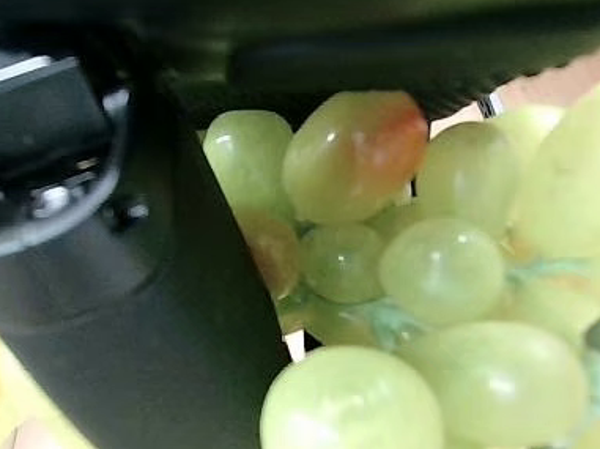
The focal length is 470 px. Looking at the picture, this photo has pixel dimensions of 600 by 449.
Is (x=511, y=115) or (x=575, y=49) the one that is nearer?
(x=575, y=49)

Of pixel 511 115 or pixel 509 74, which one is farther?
pixel 511 115

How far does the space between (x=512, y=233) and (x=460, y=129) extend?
0.84 inches

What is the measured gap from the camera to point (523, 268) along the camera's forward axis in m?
0.091

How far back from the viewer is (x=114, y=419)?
6.4cm

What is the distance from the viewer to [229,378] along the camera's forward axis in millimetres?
65

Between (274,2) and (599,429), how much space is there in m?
0.085

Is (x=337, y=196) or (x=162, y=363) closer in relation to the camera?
(x=162, y=363)

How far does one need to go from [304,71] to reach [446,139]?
0.037m

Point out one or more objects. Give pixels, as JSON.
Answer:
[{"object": "grapes", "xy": [452, 276]}]

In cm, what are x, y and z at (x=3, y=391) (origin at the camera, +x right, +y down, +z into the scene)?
(-6.0, 3.4, 9.1)

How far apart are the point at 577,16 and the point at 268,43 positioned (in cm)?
3.4

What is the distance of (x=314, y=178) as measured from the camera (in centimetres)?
8.3

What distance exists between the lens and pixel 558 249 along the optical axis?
8.6 centimetres

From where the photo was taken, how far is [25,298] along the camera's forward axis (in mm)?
52

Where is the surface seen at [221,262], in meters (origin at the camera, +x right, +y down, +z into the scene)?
(-0.011, 0.005, 0.063)

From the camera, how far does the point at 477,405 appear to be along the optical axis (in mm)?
70

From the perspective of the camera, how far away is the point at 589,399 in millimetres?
81
